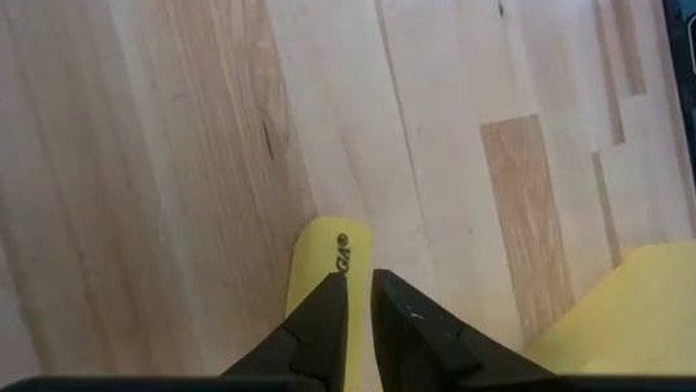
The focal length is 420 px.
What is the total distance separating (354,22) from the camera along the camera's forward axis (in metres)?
0.15

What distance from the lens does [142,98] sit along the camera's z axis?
0.10 metres

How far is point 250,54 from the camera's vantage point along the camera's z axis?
0.405 ft

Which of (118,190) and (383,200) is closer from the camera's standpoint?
(118,190)

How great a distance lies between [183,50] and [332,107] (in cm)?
4.8

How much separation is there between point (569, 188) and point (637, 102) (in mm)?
105

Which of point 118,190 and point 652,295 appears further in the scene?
point 652,295

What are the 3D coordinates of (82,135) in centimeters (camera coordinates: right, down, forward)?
(-6.2, -1.4, 9.5)

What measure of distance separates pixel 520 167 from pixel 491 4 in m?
0.07

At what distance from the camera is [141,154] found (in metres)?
0.10

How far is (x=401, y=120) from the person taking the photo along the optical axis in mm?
155

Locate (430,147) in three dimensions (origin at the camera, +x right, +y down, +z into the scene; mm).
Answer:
(31, -18, 162)

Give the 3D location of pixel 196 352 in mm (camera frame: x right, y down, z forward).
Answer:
(-39, 40, 104)

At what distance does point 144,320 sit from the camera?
9.8 centimetres

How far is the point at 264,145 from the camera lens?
0.12 metres

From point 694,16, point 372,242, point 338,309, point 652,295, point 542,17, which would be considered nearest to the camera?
point 338,309

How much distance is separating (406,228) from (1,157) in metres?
0.12

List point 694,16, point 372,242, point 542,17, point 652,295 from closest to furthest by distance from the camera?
point 372,242 → point 652,295 → point 542,17 → point 694,16

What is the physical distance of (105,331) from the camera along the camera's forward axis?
9.3 centimetres

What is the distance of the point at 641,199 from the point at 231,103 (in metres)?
0.26

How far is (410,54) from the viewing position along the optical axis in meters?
0.16

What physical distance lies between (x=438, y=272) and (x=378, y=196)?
38 mm

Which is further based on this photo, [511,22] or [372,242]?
[511,22]
